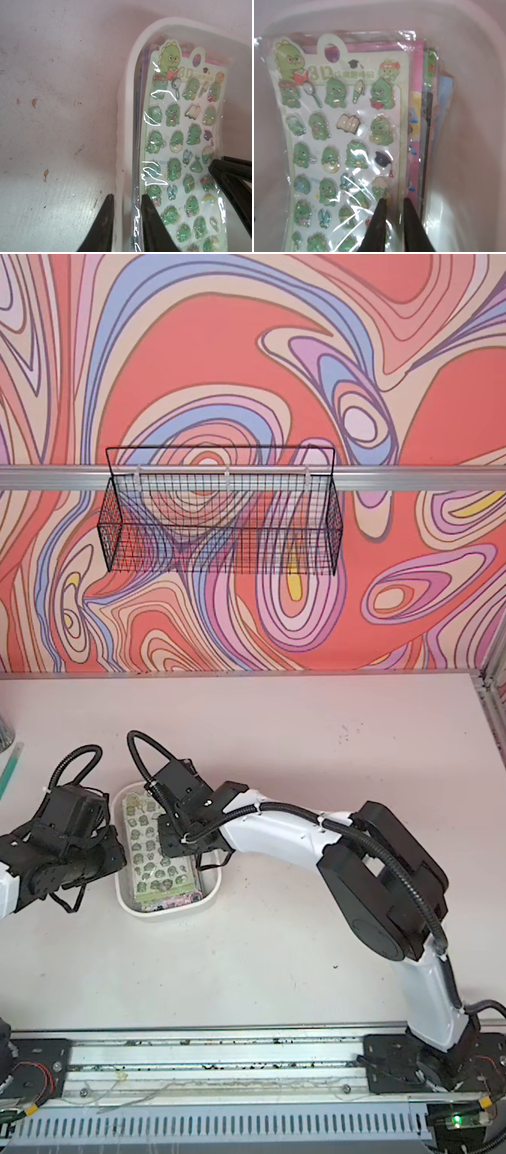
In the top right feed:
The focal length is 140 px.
farther one between point 326,235 and point 419,85:
point 326,235
the green dinosaur sheet at 341,130 distance to camera:
104 mm
camera-to-point 420,129 distance:
93 mm
point 401,166 distance from viewpoint:
96 mm
straight-line distance point 331,118 to the green dinosaur sheet at 341,130:
11 mm
range to point 312,93:
104 mm
